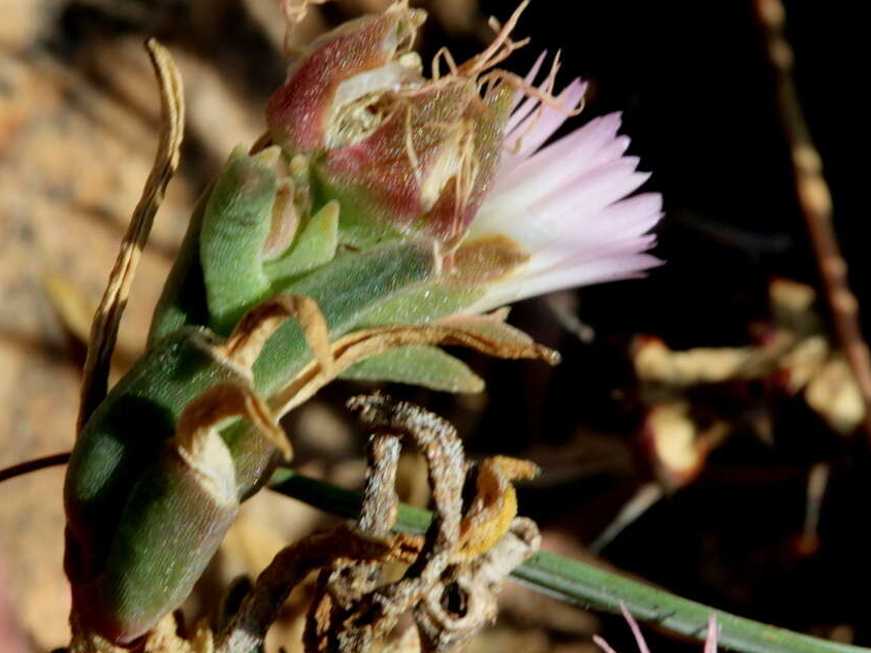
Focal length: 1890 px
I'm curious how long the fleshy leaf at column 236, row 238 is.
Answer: about 0.010 m
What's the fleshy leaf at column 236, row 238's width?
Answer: about 0.004 m
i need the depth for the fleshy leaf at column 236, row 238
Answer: about 0.104 m
